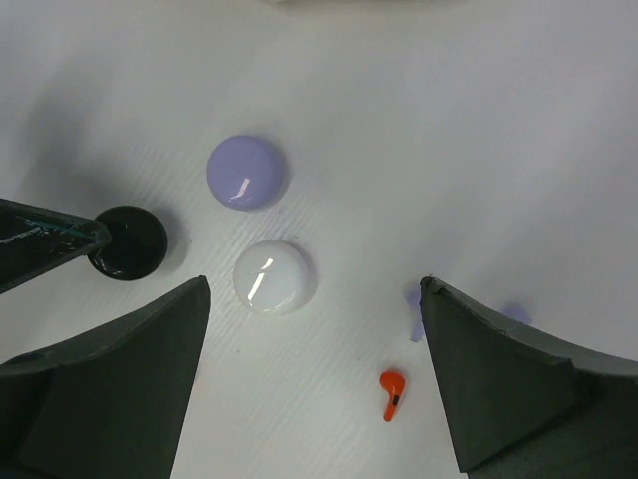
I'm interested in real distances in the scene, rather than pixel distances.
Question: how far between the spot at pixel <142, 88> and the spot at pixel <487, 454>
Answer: 30.0 centimetres.

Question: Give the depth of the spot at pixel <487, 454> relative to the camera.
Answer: 9.2 centimetres.

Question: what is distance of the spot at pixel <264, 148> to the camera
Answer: 24.7 centimetres.

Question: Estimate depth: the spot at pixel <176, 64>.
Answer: 27.6 centimetres.

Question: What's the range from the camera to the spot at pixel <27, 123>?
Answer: 29.6 centimetres.

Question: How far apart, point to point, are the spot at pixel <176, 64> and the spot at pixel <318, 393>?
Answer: 25.0 centimetres.

